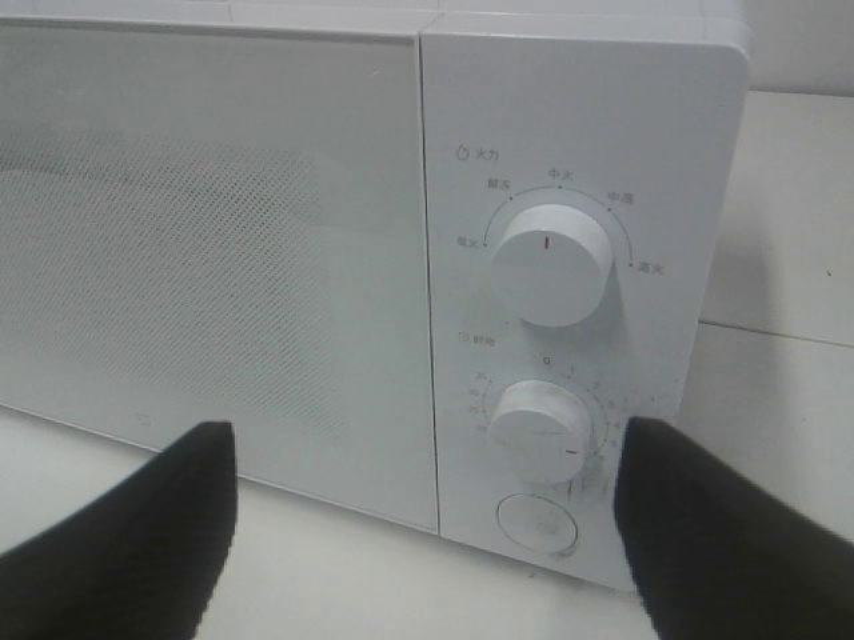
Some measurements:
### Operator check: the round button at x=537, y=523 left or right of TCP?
right

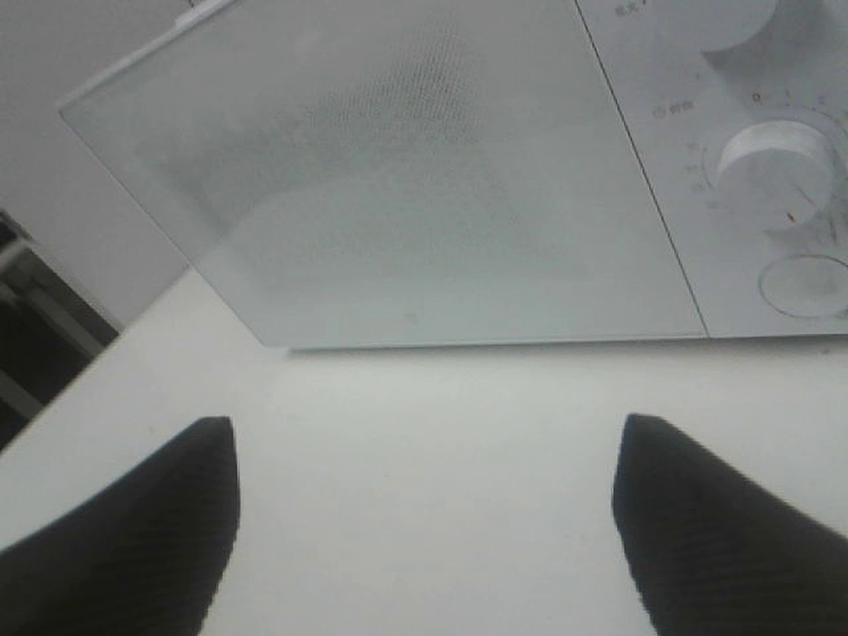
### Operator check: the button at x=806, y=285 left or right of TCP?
right

